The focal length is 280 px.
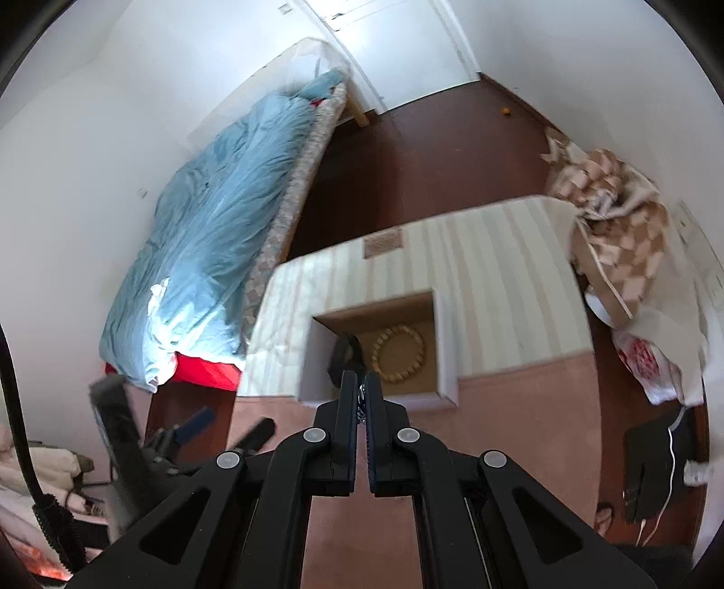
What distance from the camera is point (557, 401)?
0.23m

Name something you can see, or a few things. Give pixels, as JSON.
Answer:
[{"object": "band", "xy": [345, 351]}, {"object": "silver chain bracelet", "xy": [361, 403]}]

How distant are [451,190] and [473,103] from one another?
1.00 m

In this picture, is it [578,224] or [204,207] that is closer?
[578,224]

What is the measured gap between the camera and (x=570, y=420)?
0.700 feet

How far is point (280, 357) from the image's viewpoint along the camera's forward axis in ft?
1.56

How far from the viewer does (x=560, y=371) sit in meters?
0.24

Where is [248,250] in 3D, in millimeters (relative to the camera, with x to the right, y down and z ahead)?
(-277, -144, 646)

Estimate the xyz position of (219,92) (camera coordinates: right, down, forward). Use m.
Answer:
(-1.224, -1.885, 1.655)

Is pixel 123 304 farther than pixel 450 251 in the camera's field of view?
Yes

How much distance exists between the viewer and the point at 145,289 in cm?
107.4

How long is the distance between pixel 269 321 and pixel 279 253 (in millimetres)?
279

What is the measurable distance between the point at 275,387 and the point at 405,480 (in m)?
0.42

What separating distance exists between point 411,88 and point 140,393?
10.293 ft

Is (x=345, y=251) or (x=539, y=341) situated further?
(x=345, y=251)

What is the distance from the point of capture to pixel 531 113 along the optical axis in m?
1.03

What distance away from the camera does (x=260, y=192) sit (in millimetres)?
727

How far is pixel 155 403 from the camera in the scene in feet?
5.15
